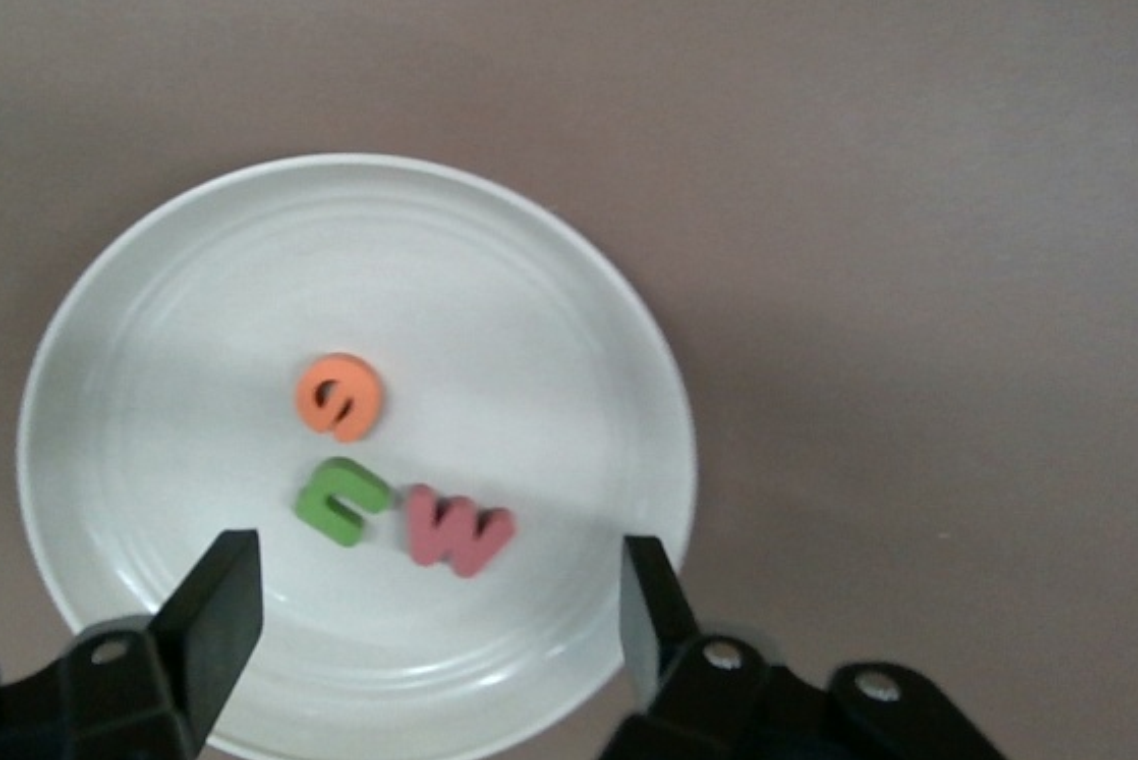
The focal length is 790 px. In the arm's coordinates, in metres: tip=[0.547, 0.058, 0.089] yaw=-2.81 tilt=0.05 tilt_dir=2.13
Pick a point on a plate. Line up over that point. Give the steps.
Plate: at (536, 400)
Where the gripper would land: (457, 422)
Offset right in the image: about 0.025 m
Offset up in the image: about 0.007 m
Image right, in the arm's axes = (cos(yaw), sin(yaw)) = (cos(-2.81), sin(-2.81)) = (-0.946, -0.326)
Image up, in the arm's axes = (-sin(yaw), cos(yaw)) = (0.326, -0.946)
Move = offset right * image right + offset up * image up = 0.025 * (-0.946, -0.326) + 0.007 * (0.326, -0.946) = (-0.021, -0.015) m
Target = tip + move = (0.547, 0.058) + (-0.021, -0.015) = (0.526, 0.043) m
Distance to move = sqrt((-0.021)^2 + (-0.015)^2) = 0.026 m
Already lined up (within 0.02 m)? 0.026 >= 0.02, so no
